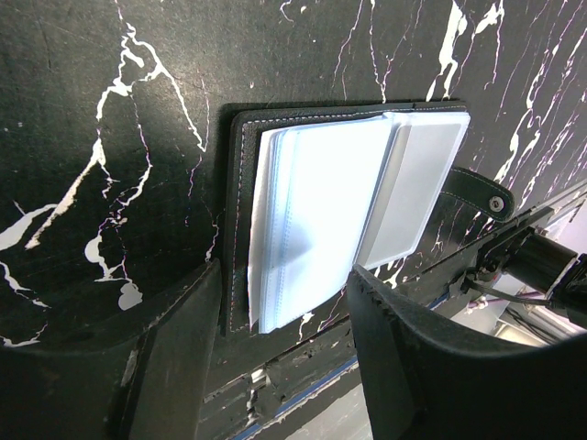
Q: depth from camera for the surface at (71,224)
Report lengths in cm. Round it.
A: Depth: 10 cm.
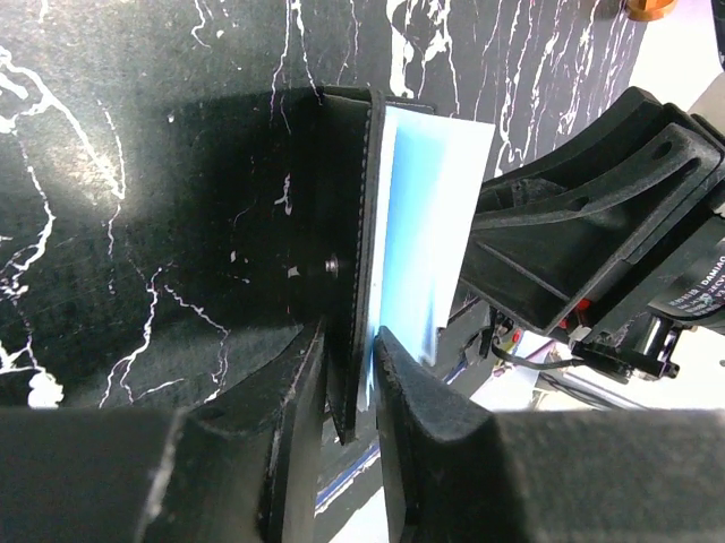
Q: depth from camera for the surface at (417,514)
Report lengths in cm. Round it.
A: Depth: 6 cm.
